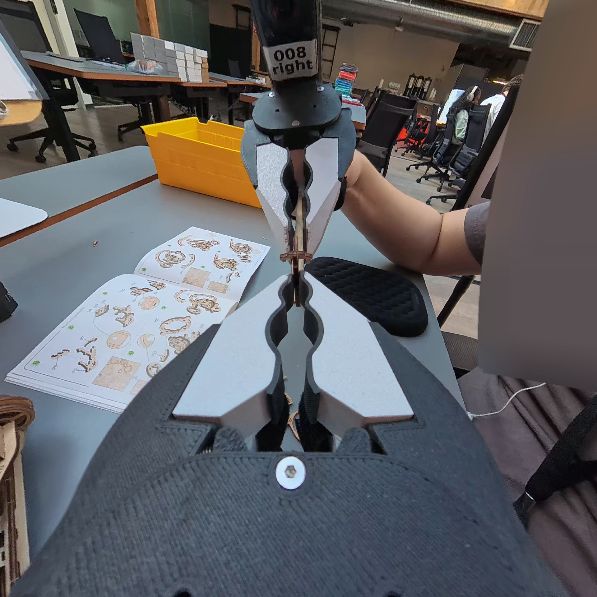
the point at column 360, row 217 z-depth: 35.6 cm
less depth (the point at column 1, row 370 vs the point at column 150, row 187): the point at column 1, row 370
nearer to lens (the point at column 579, row 491 / the point at column 181, row 219): the point at column 579, row 491
the point at column 51, row 62–the point at column 1, row 370 distance: 249.2 cm
